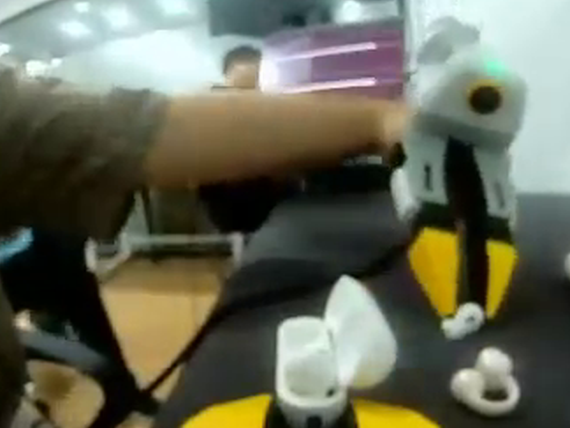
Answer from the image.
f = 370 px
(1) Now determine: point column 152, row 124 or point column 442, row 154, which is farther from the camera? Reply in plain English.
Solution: That's point column 152, row 124.
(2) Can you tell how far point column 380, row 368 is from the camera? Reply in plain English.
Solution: 97mm from the camera.
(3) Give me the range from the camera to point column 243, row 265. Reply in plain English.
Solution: Around 307mm.
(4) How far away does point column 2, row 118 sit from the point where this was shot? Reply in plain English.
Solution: It's 214mm away.
